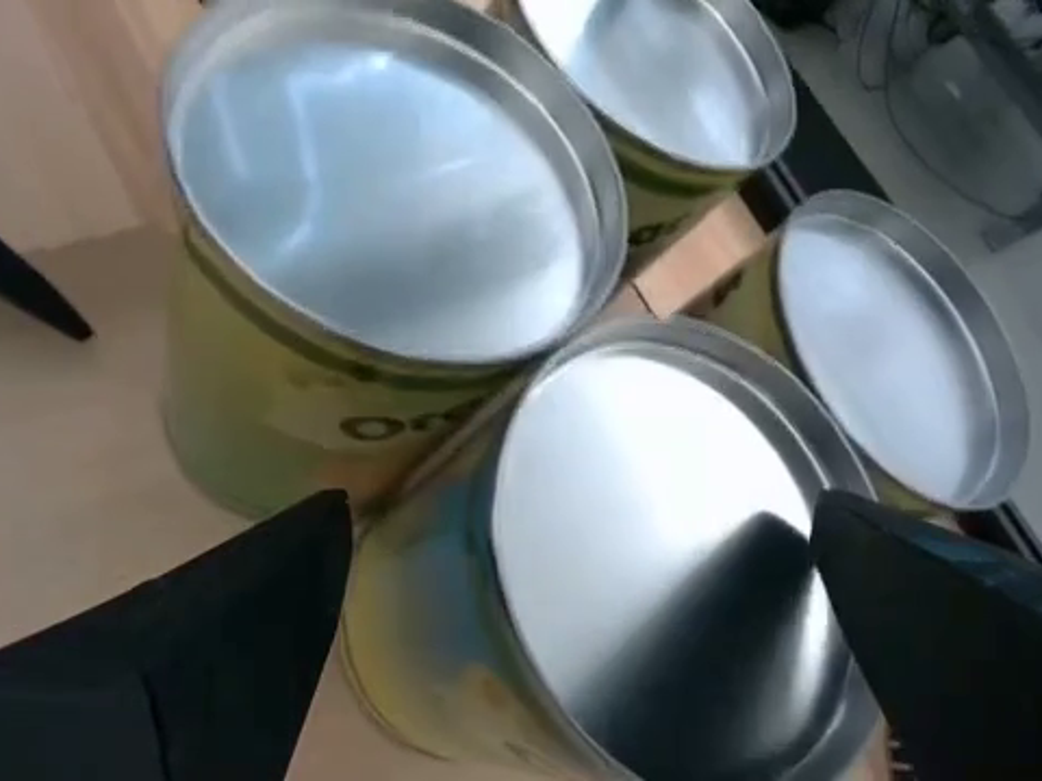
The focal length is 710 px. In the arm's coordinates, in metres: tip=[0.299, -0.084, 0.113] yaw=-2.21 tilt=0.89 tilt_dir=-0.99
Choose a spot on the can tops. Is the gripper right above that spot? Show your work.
Can tops: at (674, 521)
Where the gripper would land: (595, 514)
Gap right in the picture ≈ 0.004 m
Gap up in the picture ≈ -0.004 m
Picture right, in the arm's axes = (cos(yaw), sin(yaw)) = (cos(-2.21), sin(-2.21)) = (-0.597, -0.803)
Picture up, in the arm's axes = (-sin(yaw), cos(yaw)) = (0.803, -0.597)
Move = gap right · picture right + gap up · picture up = 0.004 · (-0.597, -0.803) + (-0.004) · (0.803, -0.597) = (-0.006, -0.001) m
Target = tip + move = (0.299, -0.084) + (-0.006, -0.001) = (0.293, -0.085) m
Distance to move = √((-0.006)² + (-0.001)²) = 0.006 m
Lined up (within 0.02 m)? 0.006 < 0.02, so yes
